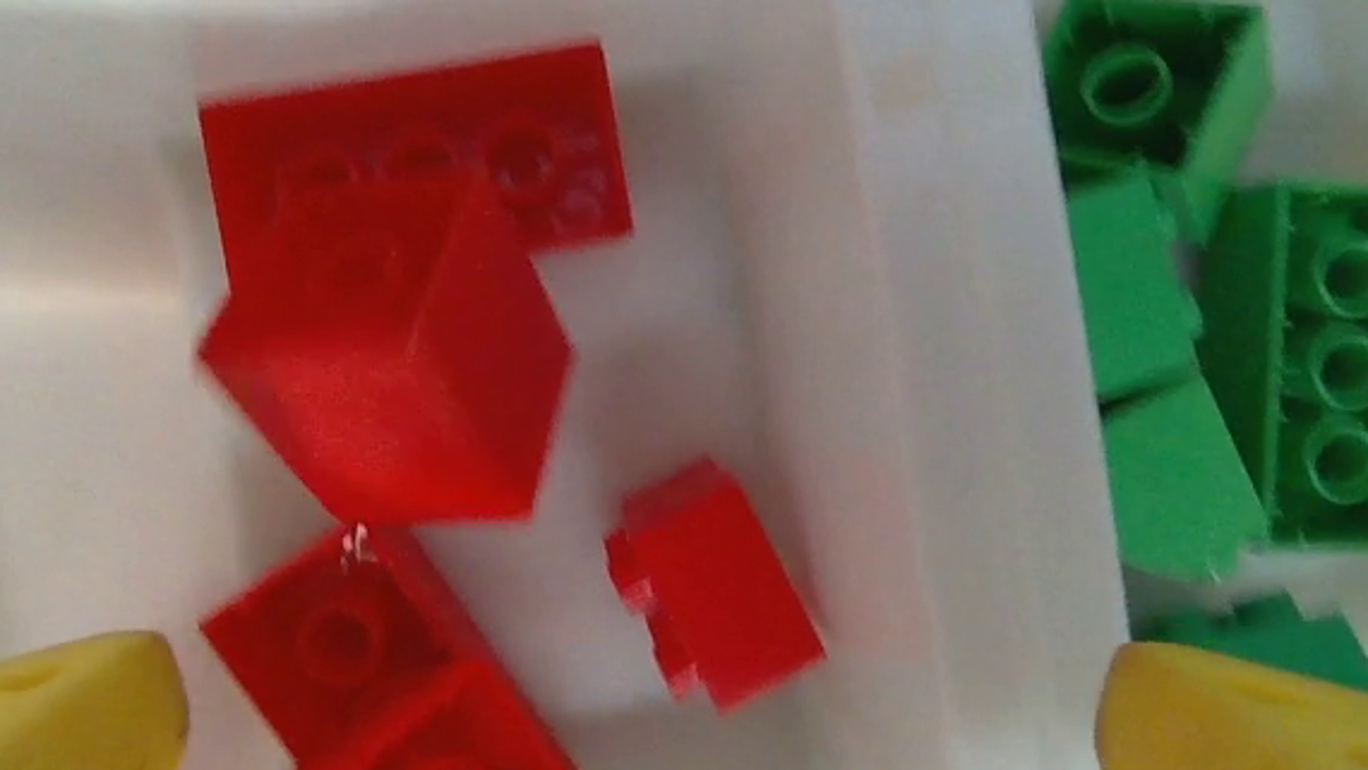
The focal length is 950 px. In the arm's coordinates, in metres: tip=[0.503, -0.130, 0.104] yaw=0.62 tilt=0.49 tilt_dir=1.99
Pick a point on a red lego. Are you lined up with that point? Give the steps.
Red lego: at (692, 557)
Spot straight below the gripper: (600, 560)
Offset right in the picture ~ 0.014 m
Offset up in the picture ~ 0.002 m
Picture right, in the arm's axes = (cos(yaw), sin(yaw)) = (cos(0.62), sin(0.62)) = (0.814, 0.581)
Picture up, in the arm's axes = (-sin(yaw), cos(yaw)) = (-0.581, 0.814)
Move = offset right * picture right + offset up * picture up = 0.014 * (0.814, 0.581) + 0.002 * (-0.581, 0.814) = (0.010, 0.010) m
Target = tip + move = (0.503, -0.130) + (0.010, 0.010) = (0.513, -0.120) m
Length of the move = sqrt(0.010**2 + 0.010**2) = 0.014 m
Lined up (within 0.02 m)? 0.014 < 0.02, so yes
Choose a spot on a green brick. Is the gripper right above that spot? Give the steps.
Green brick: at (1141, 313)
Spot straight below the gripper: (600, 560)
Offset right in the picture ~ 0.083 m
Offset up in the picture ~ 0.040 m
Picture right, in the arm's axes = (cos(yaw), sin(yaw)) = (cos(0.62), sin(0.62)) = (0.814, 0.581)
Picture up, in the arm's axes = (-sin(yaw), cos(yaw)) = (-0.581, 0.814)
Move = offset right * picture right + offset up * picture up = 0.083 * (0.814, 0.581) + 0.040 * (-0.581, 0.814) = (0.044, 0.081) m
Target = tip + move = (0.503, -0.130) + (0.044, 0.081) = (0.547, -0.049) m
Length of the move = sqrt(0.044**2 + 0.081**2) = 0.092 m
Lined up (within 0.02 m)? 0.092 >= 0.02, so no
